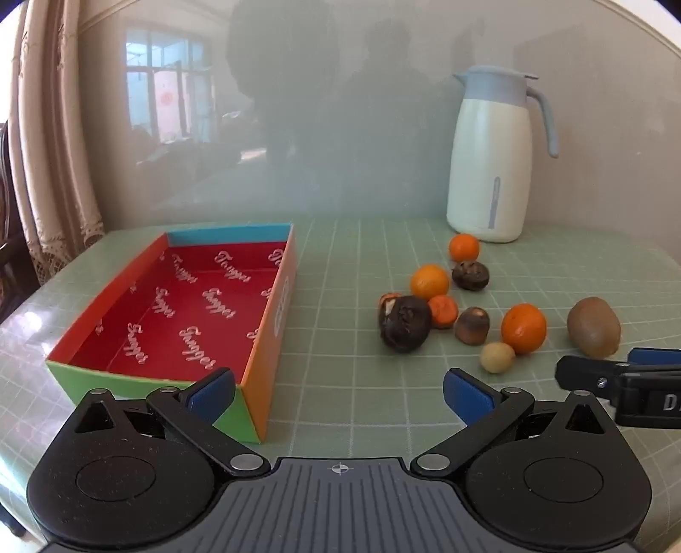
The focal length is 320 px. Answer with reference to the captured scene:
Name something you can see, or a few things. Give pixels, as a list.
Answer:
- box (273, 315)

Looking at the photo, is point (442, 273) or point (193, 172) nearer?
point (442, 273)

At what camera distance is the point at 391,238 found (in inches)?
17.44

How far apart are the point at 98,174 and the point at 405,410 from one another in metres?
0.763

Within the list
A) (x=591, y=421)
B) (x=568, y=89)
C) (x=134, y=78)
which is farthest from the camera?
(x=134, y=78)

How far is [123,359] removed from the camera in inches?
9.23

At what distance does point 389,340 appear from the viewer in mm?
234

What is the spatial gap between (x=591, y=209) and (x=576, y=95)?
0.776 ft

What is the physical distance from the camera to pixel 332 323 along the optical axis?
28.5 centimetres

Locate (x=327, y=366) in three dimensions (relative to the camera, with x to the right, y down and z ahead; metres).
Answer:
(-0.010, 0.056, 0.240)

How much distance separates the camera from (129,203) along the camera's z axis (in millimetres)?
568

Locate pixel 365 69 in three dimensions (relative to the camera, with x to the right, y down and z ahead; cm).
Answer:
(4.2, -36.5, 42.4)

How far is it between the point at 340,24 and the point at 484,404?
22.04 inches

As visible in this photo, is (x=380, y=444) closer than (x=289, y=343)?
Yes

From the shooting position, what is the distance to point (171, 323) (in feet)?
0.922

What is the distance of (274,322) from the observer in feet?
0.742

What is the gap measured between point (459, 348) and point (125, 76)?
0.747 metres

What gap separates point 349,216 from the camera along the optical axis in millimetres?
520
